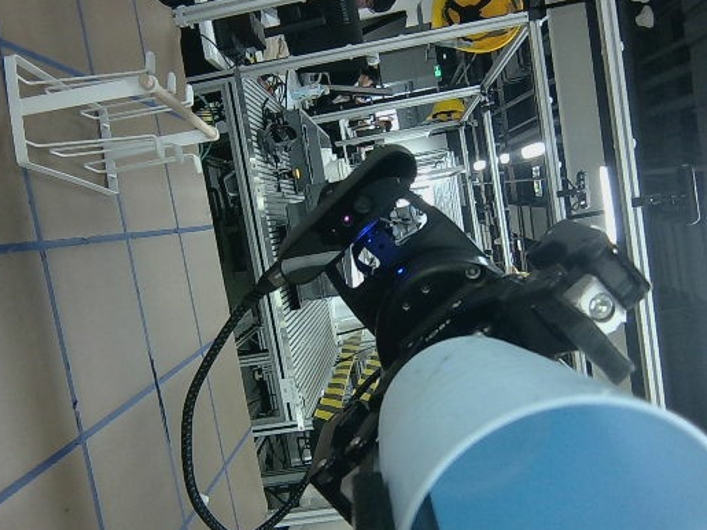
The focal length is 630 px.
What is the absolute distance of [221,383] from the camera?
133.5cm

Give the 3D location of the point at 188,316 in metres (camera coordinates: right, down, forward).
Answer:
(-0.313, 0.098, 1.199)

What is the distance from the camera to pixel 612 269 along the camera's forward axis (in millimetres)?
208

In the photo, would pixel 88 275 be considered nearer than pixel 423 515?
No

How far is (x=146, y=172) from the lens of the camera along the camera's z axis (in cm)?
110.2

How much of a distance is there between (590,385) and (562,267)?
0.324 ft

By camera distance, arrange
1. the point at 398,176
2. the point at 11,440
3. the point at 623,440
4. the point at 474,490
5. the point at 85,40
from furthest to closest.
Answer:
the point at 85,40 > the point at 11,440 > the point at 398,176 > the point at 474,490 > the point at 623,440

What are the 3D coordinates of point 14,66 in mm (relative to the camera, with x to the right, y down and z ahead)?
(-397, -233, 741)

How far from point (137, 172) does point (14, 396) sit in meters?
0.508

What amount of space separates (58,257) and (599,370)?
0.727 meters

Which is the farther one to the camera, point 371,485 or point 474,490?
point 474,490

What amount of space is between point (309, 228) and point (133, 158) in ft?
2.774

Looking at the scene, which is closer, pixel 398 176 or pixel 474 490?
pixel 474 490

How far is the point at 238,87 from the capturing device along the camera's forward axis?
1990 mm

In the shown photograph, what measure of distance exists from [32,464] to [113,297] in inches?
11.67

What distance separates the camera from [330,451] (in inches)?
10.09

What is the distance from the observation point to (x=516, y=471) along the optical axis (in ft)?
0.639

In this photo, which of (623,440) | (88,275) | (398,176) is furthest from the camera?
(88,275)

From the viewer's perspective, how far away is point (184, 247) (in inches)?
48.85

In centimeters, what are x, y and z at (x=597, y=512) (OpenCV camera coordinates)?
(6.6, 6.7, 17.1)

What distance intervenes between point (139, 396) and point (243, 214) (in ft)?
3.842

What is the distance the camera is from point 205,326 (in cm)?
128.0

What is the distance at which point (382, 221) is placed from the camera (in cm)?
30.9
